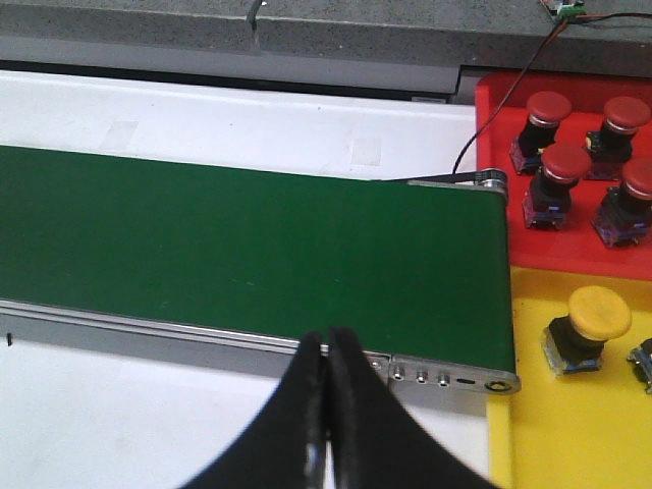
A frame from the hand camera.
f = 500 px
Question: The red button at (548, 106) would vanish from the frame earliest under a pan in which direction, left or right?
Answer: left

Question: Do you agree or disagree: the gripper isn't to the left of the red button at (548, 106) in the wrist camera image.
Answer: disagree

